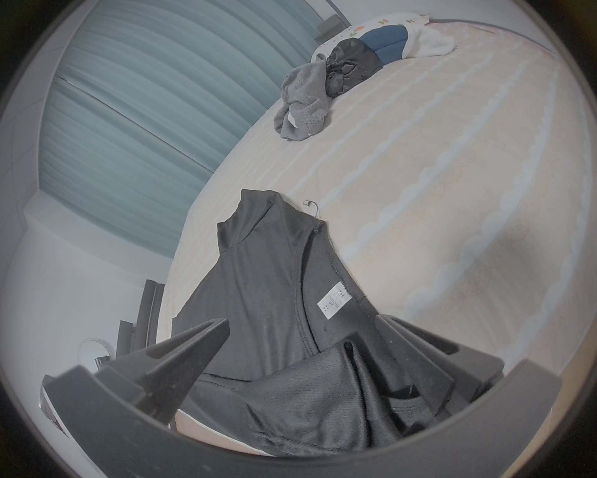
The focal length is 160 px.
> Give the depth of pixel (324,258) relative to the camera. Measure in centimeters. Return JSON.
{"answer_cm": 17.1}
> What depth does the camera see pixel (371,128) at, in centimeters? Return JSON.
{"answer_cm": 20.6}
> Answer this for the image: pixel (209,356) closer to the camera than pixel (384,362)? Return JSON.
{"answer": true}
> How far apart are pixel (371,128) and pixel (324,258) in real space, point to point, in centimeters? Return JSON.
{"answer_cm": 21.0}
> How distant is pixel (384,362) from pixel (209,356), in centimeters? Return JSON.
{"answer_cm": 11.7}
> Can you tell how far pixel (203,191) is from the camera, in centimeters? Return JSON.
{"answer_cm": 115.3}
